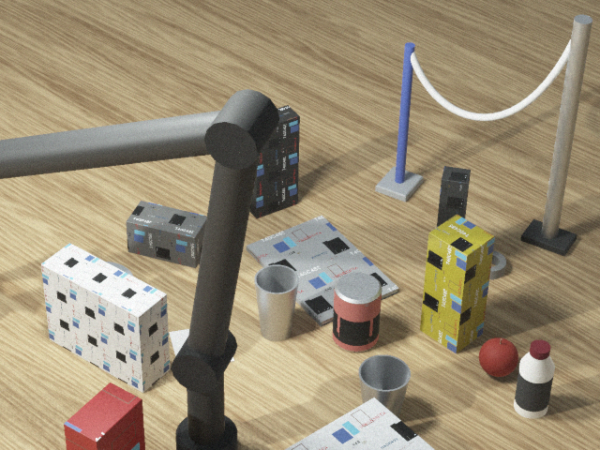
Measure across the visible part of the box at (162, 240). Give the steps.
True size ≈ 9.0 cm
Opposite edges: (158, 259), (170, 207)
Size in the image = sqrt((170 - 158)^2 + (259 - 207)^2) = 53 px
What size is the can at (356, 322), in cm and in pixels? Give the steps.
True size ≈ 12.5 cm
Opposite edges: (355, 351), (358, 272)
Size in the image = sqrt((358 - 355)^2 + (351 - 272)^2) = 79 px
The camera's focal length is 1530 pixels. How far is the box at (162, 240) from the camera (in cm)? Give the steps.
Distance = focal length * true size / size in the image = 1530 * 9.0 / 53 = 259.8 cm
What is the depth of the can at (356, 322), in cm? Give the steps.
Distance = focal length * true size / size in the image = 1530 * 12.5 / 79 = 242.1 cm
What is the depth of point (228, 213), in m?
1.926
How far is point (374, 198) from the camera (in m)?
2.732
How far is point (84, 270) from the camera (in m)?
2.321
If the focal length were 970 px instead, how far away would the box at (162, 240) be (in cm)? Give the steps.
Distance = focal length * true size / size in the image = 970 * 9.0 / 53 = 164.7 cm
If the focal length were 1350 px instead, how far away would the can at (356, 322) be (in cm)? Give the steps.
Distance = focal length * true size / size in the image = 1350 * 12.5 / 79 = 213.6 cm
